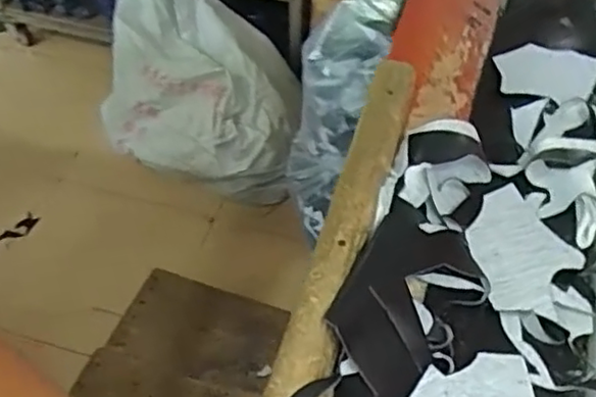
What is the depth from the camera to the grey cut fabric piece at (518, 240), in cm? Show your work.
Opposite edges: (477, 217), (550, 299)
Physical size across the view ≈ 10.0 cm
Apparent size = √((550 − 477)² + (299 − 217)²) = 110 px
Focal length ≈ 670 px
Distance = focal length × physical size ÷ apparent size = 670 × 10.0 ÷ 110 = 60.9 cm
